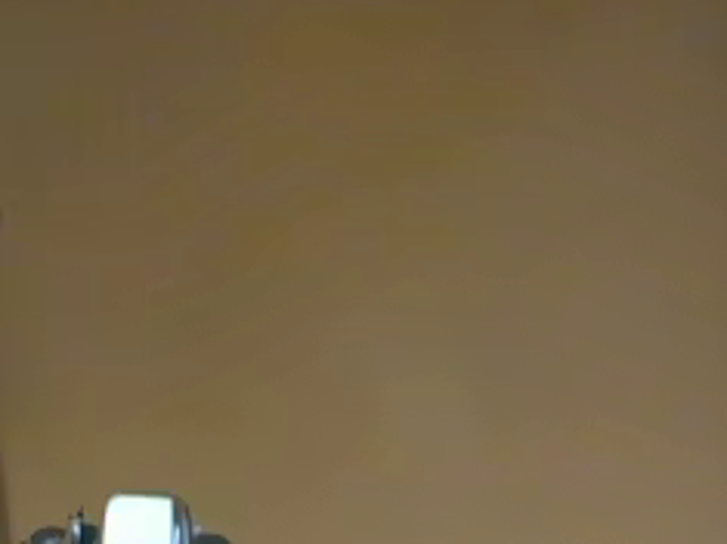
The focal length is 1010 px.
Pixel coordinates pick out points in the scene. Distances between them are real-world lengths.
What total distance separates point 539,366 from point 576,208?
151mm

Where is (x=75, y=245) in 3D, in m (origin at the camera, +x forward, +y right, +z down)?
(0.959, -0.282, -0.025)

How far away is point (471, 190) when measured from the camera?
0.973 metres

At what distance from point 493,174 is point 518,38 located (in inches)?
4.94

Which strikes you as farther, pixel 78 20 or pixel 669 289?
pixel 669 289

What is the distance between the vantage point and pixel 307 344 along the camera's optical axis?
0.986 m

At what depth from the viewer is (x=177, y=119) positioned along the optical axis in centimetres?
94.7

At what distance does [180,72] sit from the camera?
0.941 meters

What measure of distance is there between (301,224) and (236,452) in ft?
0.775

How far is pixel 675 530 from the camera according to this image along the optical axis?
1031 millimetres

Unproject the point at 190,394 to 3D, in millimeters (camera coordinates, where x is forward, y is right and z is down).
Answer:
(987, -172, 121)

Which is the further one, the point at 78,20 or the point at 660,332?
the point at 660,332

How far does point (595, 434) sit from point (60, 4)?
651mm

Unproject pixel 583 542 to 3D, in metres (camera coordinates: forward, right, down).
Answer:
(1.029, 0.200, 0.256)

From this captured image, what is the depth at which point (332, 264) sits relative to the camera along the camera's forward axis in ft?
3.200

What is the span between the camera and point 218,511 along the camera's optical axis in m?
1.008

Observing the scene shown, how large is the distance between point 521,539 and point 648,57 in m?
0.466

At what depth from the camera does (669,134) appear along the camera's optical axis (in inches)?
38.48

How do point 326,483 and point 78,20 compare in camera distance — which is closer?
point 78,20

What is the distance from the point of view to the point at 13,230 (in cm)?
95.4

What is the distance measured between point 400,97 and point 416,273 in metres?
0.166
